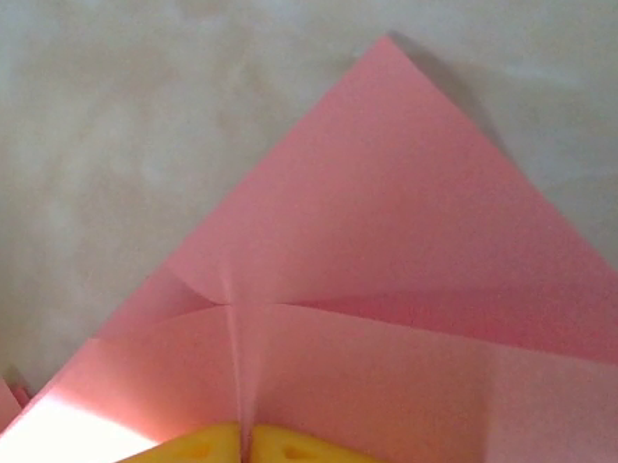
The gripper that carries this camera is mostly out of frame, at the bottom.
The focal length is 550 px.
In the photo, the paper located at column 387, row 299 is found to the right of the gripper.
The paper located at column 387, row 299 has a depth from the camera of 79 millimeters.
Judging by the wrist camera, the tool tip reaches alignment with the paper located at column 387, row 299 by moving up.
